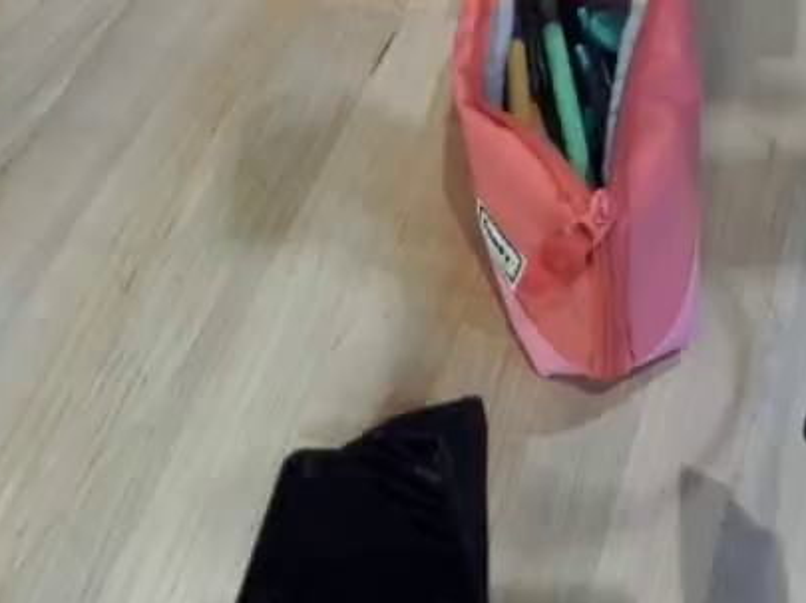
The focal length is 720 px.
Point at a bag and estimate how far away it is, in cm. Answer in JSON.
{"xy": [594, 247], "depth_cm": 25.4}
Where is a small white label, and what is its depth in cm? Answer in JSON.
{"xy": [510, 259], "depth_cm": 30.1}
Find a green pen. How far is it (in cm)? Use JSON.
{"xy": [554, 32], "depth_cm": 34.7}
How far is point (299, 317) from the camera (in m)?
0.33
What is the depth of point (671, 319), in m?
0.30
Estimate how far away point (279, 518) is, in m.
0.15
